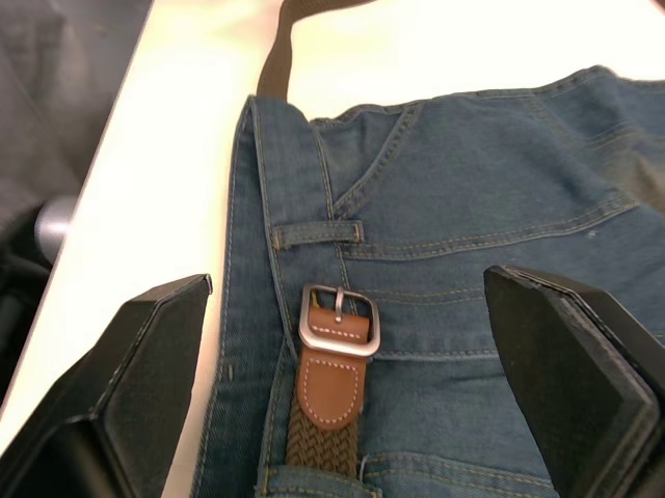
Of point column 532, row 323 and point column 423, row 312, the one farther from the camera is point column 423, row 312.
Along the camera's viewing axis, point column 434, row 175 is 28.0 cm out.
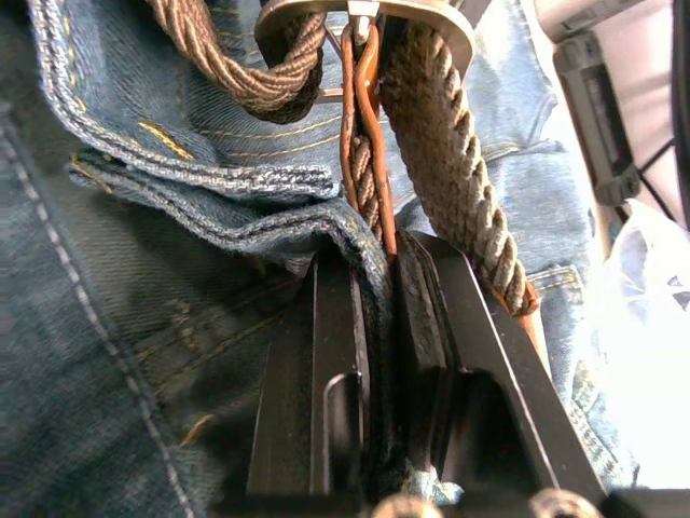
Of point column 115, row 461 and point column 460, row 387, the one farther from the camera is point column 115, row 461.
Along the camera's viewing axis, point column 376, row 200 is 8.4 cm out.
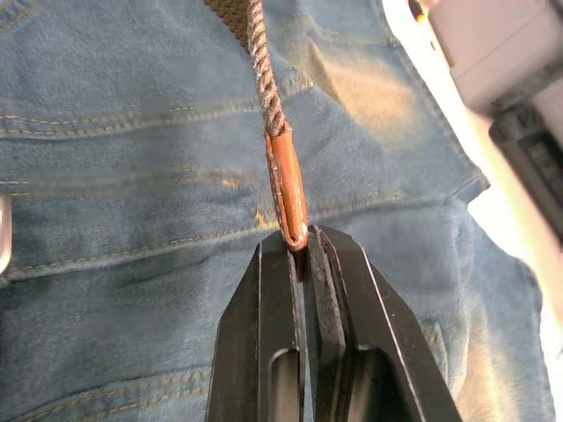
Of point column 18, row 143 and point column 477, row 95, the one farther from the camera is point column 477, row 95.
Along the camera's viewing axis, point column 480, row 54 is 46.1 cm out.
